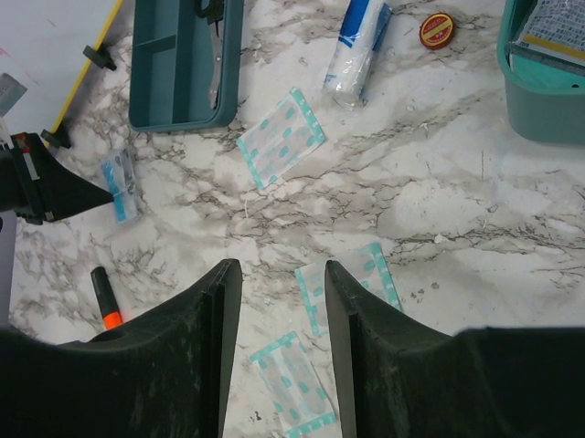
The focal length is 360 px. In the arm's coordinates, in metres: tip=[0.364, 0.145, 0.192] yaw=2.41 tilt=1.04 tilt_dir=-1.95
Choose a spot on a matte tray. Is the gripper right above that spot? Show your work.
Matte tray: at (171, 73)
Spot straight below the gripper: (398, 255)
Error right in the image ≈ -0.266 m
Error up in the image ≈ 0.226 m
Image right, in the arm's axes = (cos(yaw), sin(yaw)) = (cos(2.41), sin(2.41)) = (-0.744, 0.668)
Image up, in the arm's axes = (-sin(yaw), cos(yaw)) = (-0.668, -0.744)
Move = error right · image right + error up · image up = -0.266 · (-0.744, 0.668) + 0.226 · (-0.668, -0.744) = (0.047, -0.346) m
New position = tip + move = (0.364, 0.145) + (0.047, -0.346) = (0.411, -0.201) m
Length of the move = √(0.047² + (-0.346)²) = 0.349 m
Lined up (within 0.02 m)? 0.349 ≥ 0.02, so no
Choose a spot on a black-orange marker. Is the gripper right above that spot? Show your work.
Black-orange marker: at (106, 300)
Spot straight below the gripper: (398, 255)
Error right in the image ≈ -0.399 m
Error up in the image ≈ -0.060 m
Image right, in the arm's axes = (cos(yaw), sin(yaw)) = (cos(2.41), sin(2.41)) = (-0.744, 0.668)
Image up, in the arm's axes = (-sin(yaw), cos(yaw)) = (-0.668, -0.744)
Move = error right · image right + error up · image up = -0.399 · (-0.744, 0.668) + (-0.060) · (-0.668, -0.744) = (0.337, -0.222) m
New position = tip + move = (0.364, 0.145) + (0.337, -0.222) = (0.701, -0.077) m
Length of the move = √(0.337² + (-0.222)²) = 0.404 m
Lined up (within 0.02 m)? 0.404 ≥ 0.02, so no
